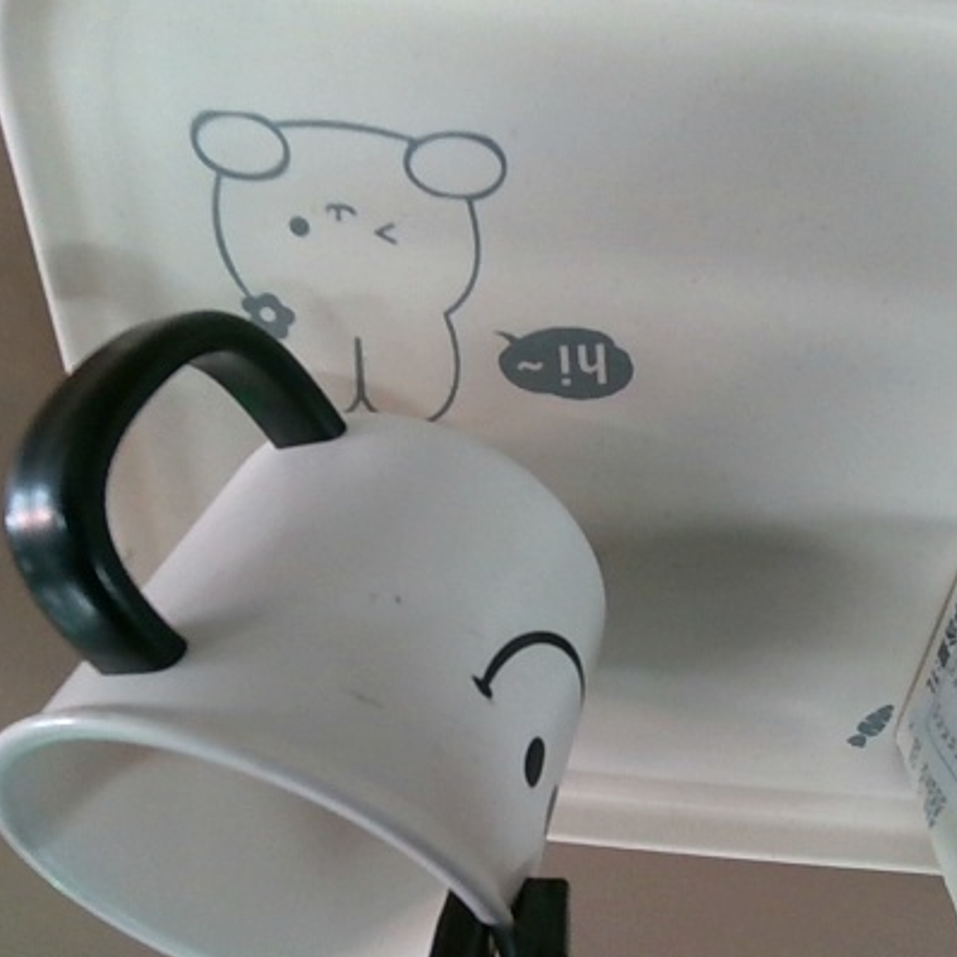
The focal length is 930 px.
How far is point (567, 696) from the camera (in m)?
0.171
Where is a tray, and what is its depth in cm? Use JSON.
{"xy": [826, 284], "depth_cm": 18.8}
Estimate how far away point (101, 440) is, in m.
0.118
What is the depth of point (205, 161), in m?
0.179
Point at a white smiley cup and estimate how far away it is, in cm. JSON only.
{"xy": [308, 737], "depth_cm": 12.5}
